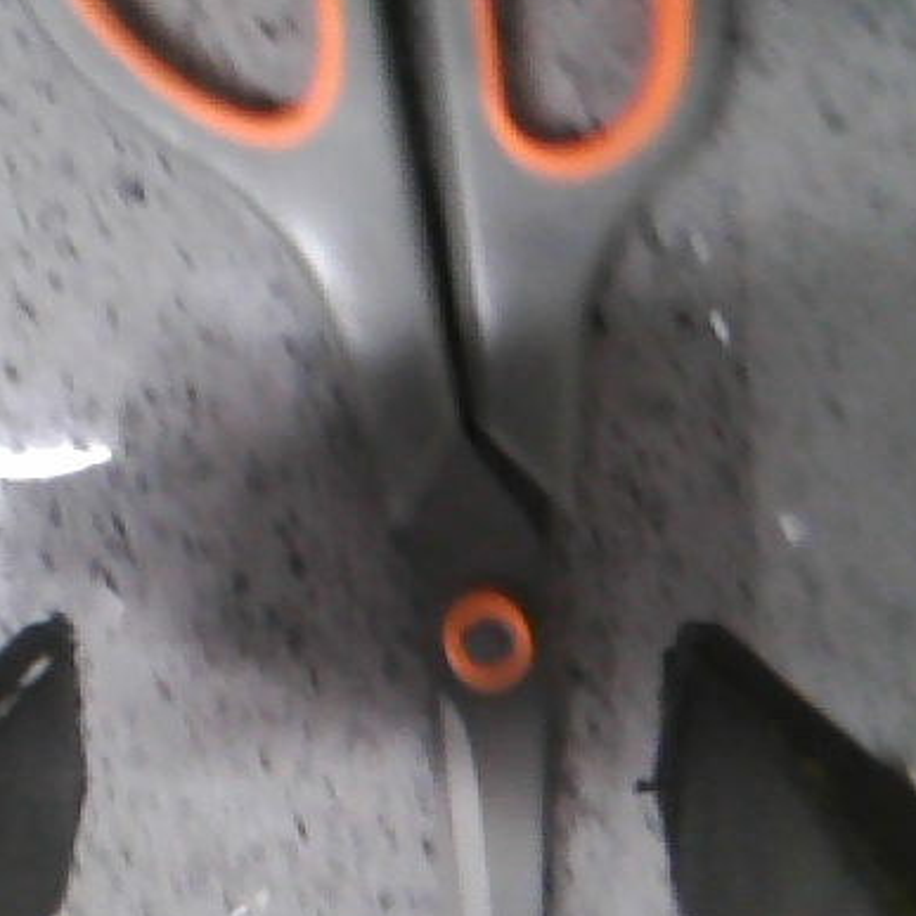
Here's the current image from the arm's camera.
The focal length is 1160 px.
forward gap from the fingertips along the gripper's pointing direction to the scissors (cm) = 3.4
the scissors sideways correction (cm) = 0.8 to the right
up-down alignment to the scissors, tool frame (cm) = 3.3 up
